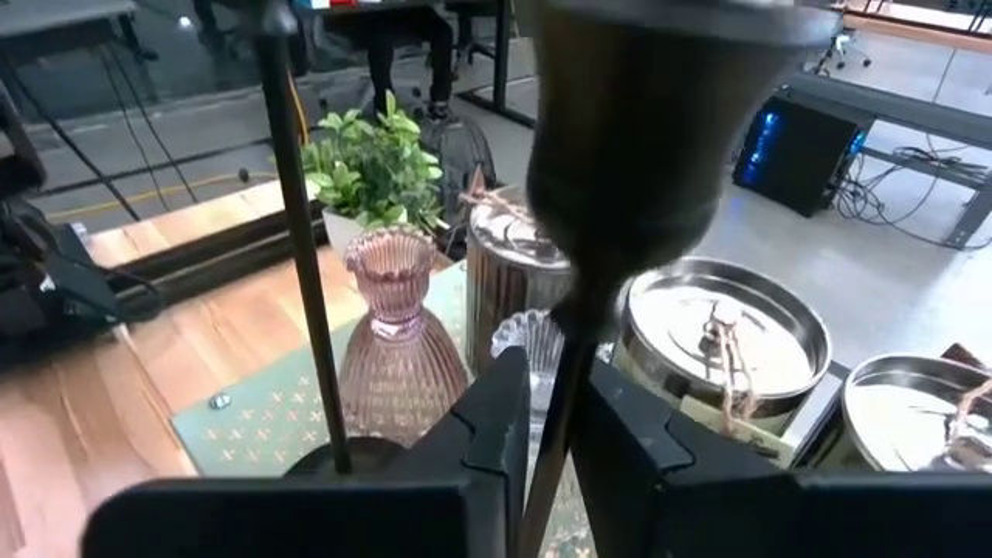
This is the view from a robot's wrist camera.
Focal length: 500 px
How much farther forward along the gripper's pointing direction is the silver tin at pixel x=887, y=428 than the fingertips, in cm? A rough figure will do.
4 centimeters
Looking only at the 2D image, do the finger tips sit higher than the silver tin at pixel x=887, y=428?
yes
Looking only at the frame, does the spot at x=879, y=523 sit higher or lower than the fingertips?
lower
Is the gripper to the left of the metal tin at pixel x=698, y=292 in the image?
yes
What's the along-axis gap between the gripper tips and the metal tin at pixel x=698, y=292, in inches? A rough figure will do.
4 inches
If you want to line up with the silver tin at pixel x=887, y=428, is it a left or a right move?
right
